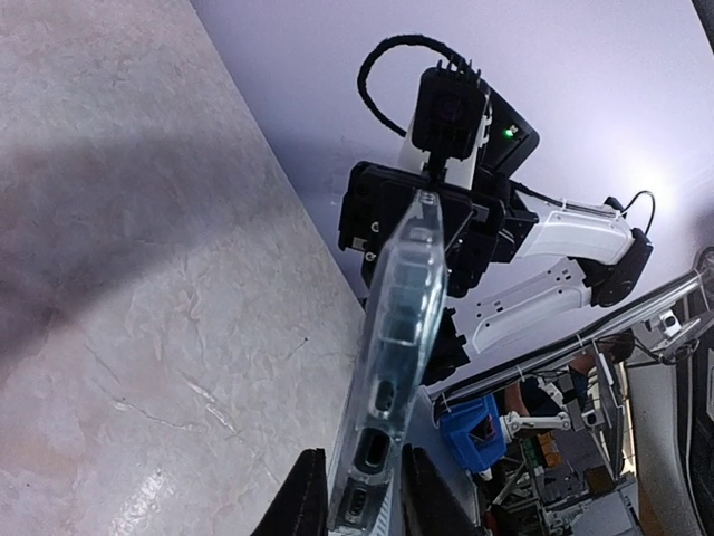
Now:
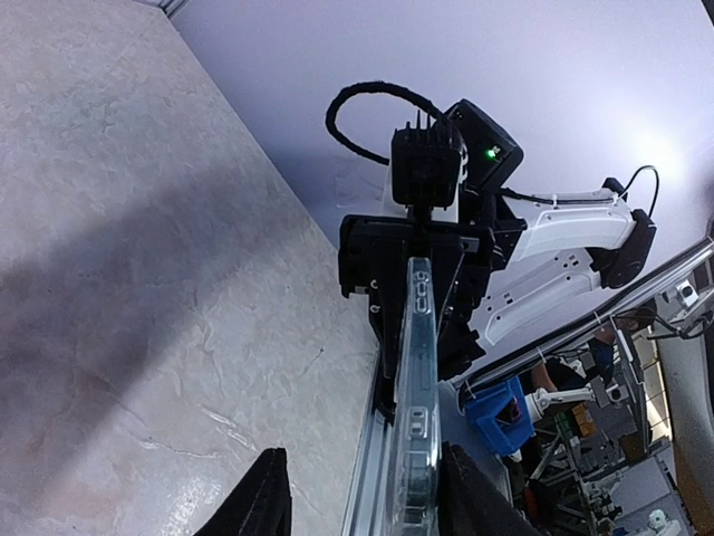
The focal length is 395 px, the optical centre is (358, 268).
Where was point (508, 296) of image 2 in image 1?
[498, 304]
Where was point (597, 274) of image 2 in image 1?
[589, 290]
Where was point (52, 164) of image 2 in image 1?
[59, 104]
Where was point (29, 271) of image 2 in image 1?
[19, 202]
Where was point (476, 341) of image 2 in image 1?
[463, 346]
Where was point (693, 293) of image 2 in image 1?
[676, 323]
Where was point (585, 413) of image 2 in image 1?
[551, 443]
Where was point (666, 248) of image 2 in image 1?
[653, 277]
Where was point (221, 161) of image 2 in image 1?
[224, 138]
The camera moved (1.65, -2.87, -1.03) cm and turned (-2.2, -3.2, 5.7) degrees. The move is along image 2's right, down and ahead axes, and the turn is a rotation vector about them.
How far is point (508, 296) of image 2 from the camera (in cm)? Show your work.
In image 1: (498, 304)
Lens distortion: too large to triangulate
Depth by eye ≈ 49.9 cm
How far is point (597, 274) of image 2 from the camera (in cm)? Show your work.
In image 1: (589, 290)
Lens distortion: too large to triangulate
Depth by eye ≈ 45.8 cm
